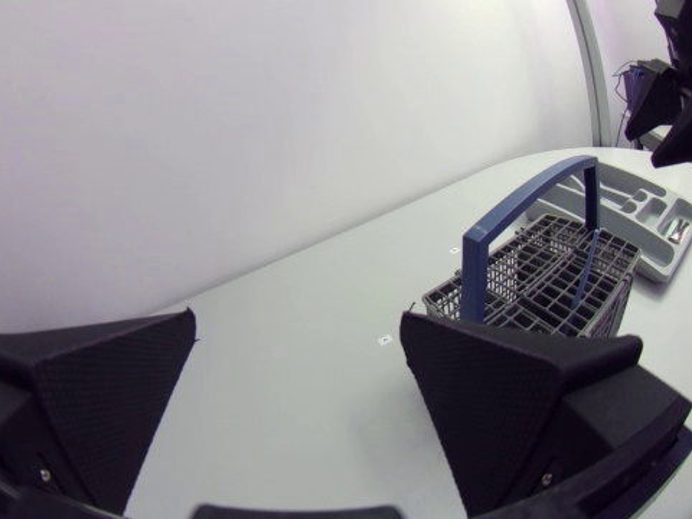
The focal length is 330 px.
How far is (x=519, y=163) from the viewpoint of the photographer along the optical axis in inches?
33.09

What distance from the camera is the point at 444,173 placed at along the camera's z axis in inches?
33.39

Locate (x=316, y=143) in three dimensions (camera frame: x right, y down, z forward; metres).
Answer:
(-0.061, -0.253, 0.682)

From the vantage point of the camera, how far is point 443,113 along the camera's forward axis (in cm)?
77.8

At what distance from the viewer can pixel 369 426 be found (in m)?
0.325

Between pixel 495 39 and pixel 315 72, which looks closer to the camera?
pixel 315 72

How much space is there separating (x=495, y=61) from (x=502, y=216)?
880 mm

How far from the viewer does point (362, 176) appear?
0.755 metres

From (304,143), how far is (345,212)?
192mm

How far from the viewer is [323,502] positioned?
25.4cm

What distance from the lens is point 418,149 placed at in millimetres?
788

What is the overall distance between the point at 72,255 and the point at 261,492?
644 millimetres

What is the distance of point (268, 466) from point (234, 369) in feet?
0.609

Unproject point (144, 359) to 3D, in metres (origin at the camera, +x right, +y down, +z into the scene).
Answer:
(-0.048, 0.026, 0.067)

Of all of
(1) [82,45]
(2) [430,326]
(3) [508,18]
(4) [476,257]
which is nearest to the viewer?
(2) [430,326]

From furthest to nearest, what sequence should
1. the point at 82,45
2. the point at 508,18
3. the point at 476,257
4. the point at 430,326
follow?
the point at 508,18
the point at 82,45
the point at 476,257
the point at 430,326

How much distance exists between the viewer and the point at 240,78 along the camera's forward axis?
562 mm

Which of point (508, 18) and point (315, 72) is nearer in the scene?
point (315, 72)

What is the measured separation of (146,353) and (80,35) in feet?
2.417

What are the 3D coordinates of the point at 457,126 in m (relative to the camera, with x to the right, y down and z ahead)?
(0.318, -0.355, 0.811)

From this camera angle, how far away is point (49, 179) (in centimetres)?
46.3

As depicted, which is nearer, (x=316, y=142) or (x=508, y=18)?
(x=316, y=142)

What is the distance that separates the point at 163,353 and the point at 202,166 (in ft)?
2.032
